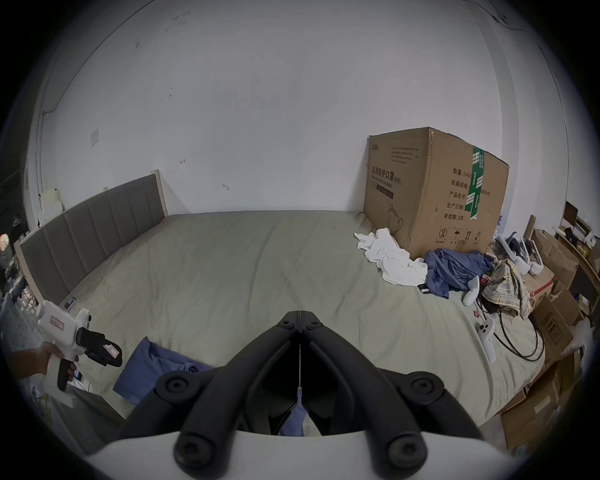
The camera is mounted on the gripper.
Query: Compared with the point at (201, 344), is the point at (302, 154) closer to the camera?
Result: no
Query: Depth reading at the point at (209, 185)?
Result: approximately 110.2 centimeters
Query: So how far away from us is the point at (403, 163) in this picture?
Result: approximately 57.6 centimeters
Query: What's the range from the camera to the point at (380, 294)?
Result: approximately 46.8 centimeters
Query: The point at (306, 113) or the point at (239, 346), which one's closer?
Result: the point at (239, 346)
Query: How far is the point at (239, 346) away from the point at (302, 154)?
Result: approximately 102.2 centimeters
